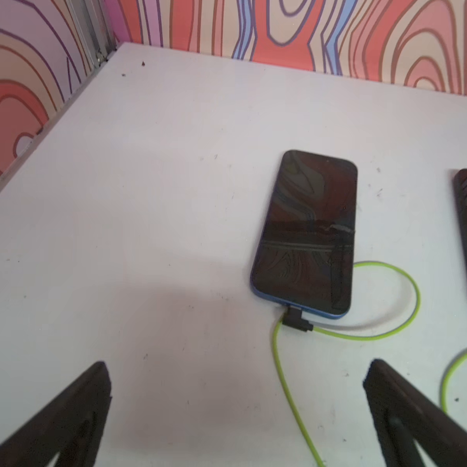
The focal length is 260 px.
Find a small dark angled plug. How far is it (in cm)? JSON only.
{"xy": [295, 320], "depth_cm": 17.5}
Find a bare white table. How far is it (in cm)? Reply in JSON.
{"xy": [144, 203], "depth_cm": 22.5}
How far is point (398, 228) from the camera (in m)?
0.228
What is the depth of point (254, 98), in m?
0.319
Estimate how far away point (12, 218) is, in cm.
21.3
